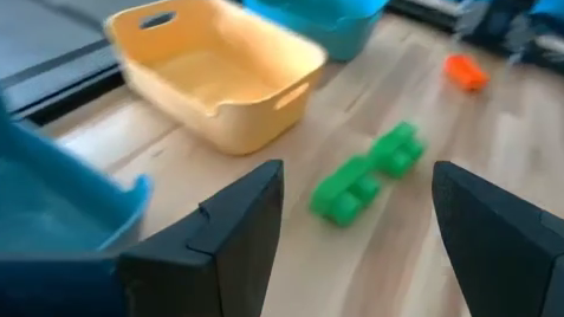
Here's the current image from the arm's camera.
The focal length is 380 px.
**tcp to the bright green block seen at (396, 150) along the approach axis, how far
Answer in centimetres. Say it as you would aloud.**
Twenty-six centimetres.

